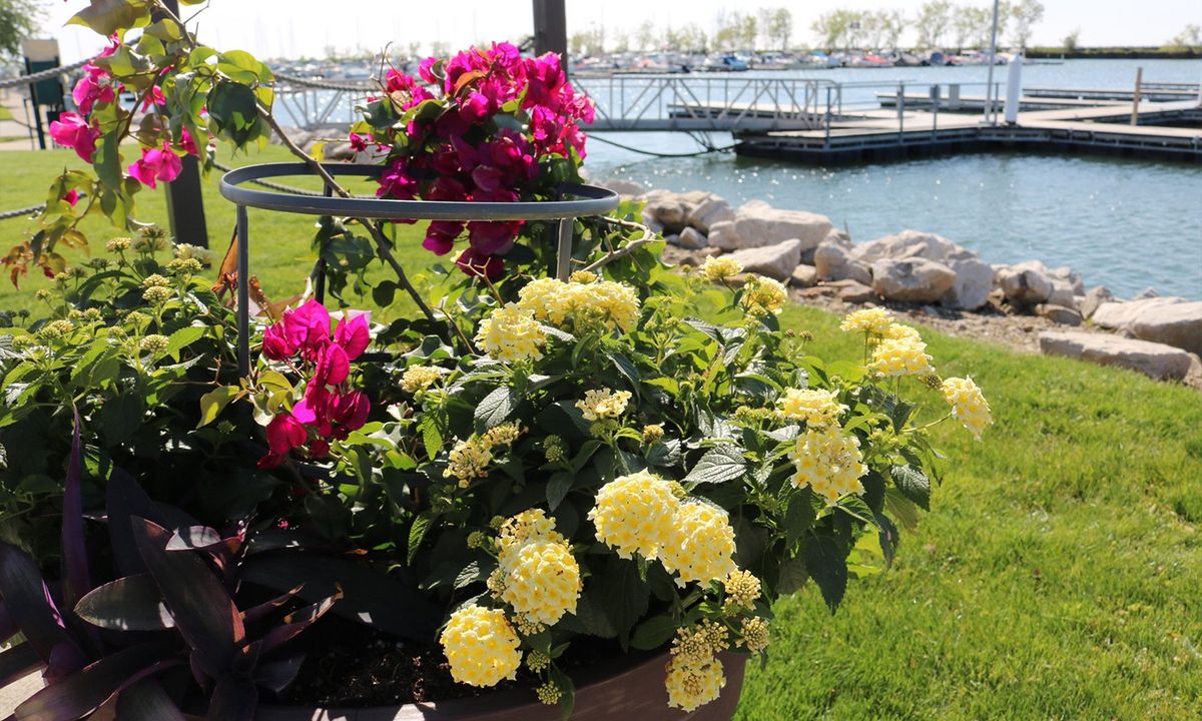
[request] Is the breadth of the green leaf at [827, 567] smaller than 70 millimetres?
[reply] Yes
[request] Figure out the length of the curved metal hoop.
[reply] It comes to about 324 millimetres.
